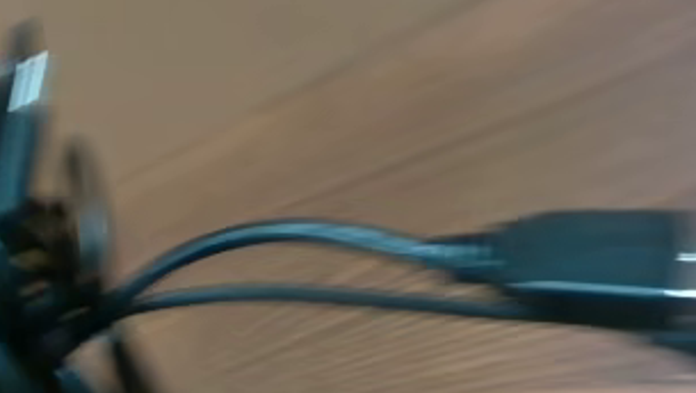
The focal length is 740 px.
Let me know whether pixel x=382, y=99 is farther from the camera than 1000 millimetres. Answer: no
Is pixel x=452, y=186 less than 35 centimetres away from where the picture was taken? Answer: no
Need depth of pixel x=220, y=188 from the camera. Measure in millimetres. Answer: 801
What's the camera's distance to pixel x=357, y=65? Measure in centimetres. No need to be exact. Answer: 76
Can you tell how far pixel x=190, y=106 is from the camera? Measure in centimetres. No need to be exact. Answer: 86
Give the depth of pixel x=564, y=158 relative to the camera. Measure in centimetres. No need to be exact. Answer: 52
